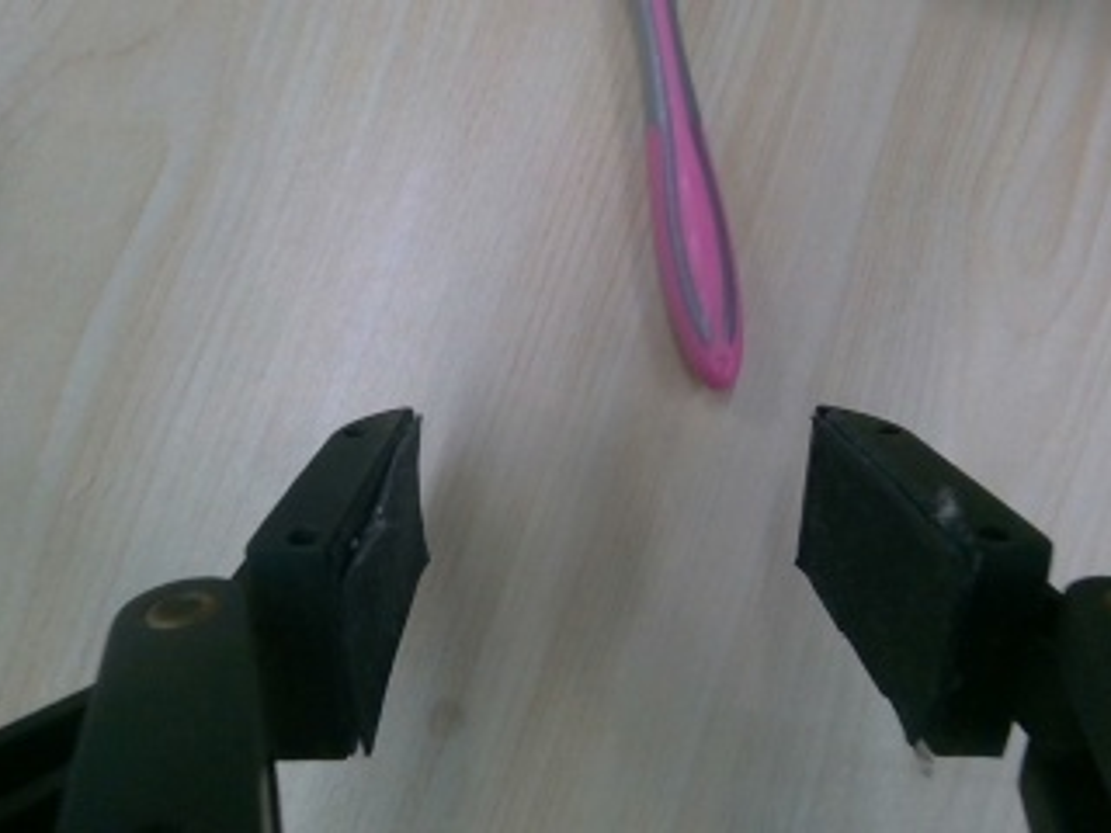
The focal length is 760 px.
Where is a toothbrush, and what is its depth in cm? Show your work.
Pixel: (692, 237)
Edge pixels: (654, 199), (716, 189)
Apparent size = √((716 − 654)² + (199 − 189)²) = 63 px
True size ≈ 1.1 cm
Depth = focal length × true size ÷ apparent size = 760 × 1.1 ÷ 63 = 13.3 cm
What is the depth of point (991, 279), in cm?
14.4
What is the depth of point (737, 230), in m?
0.14
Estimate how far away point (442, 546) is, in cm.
13.1
